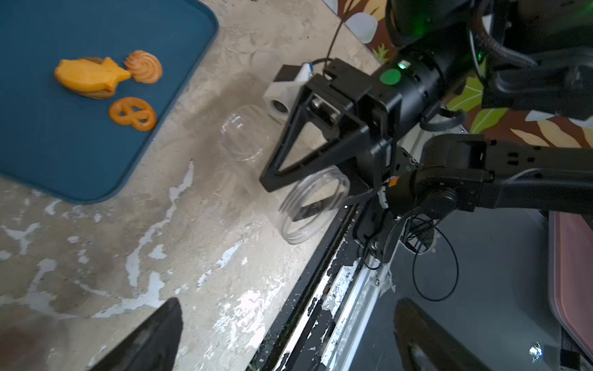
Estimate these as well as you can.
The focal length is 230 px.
Q1. i need the depth for point (54, 273)
Tell me briefly.
A1. About 212 mm.

Q2. Which is at less depth: point (418, 273) or point (143, 38)? Answer in a sentence.
A2. Point (143, 38) is nearer the lens.

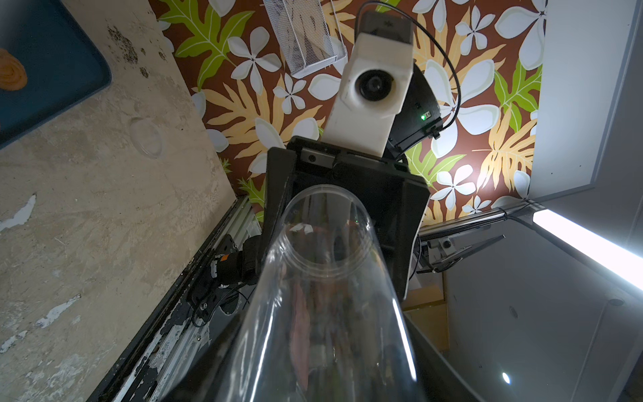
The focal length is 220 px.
Q3. i need the depth for point (158, 115)
Tell me briefly.
A3. About 454 mm.

Q4. Which is at less depth: point (58, 316) or point (324, 146)? Answer in a sentence.
A4. Point (324, 146) is nearer the lens.

